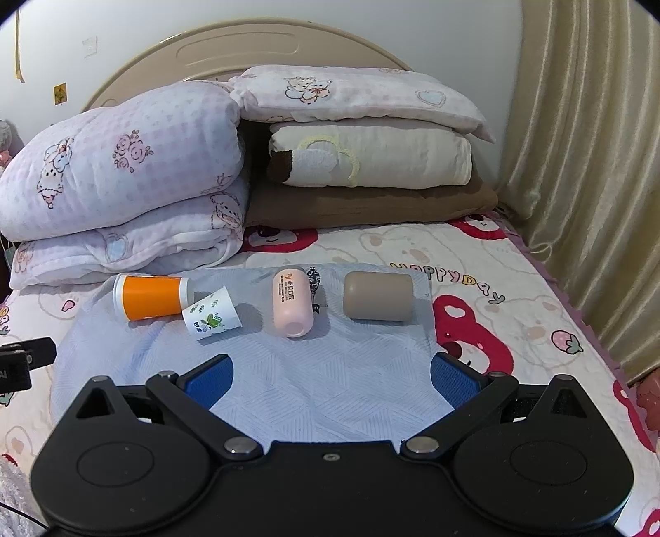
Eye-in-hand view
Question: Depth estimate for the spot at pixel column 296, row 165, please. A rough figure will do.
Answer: Roughly 59 centimetres

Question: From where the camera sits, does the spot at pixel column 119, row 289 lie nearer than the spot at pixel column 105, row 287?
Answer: Yes

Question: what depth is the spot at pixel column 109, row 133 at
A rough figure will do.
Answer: Roughly 41 centimetres

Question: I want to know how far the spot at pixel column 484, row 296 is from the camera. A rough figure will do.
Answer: Roughly 58 centimetres

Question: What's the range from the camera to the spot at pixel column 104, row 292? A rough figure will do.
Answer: Roughly 51 centimetres

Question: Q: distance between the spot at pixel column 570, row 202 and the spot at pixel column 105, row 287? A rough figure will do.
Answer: Roughly 137 centimetres

